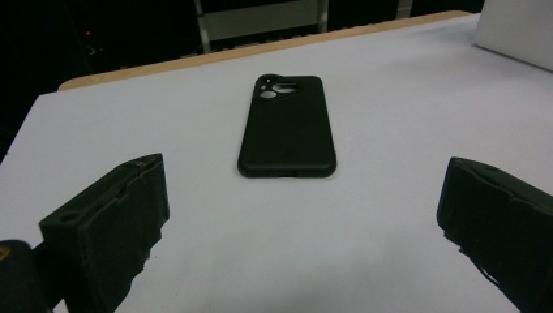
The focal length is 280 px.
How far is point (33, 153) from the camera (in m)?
0.260
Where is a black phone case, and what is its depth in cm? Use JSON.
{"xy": [287, 127], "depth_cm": 25.6}
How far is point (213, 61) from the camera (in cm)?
46.0
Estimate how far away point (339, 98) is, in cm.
31.2
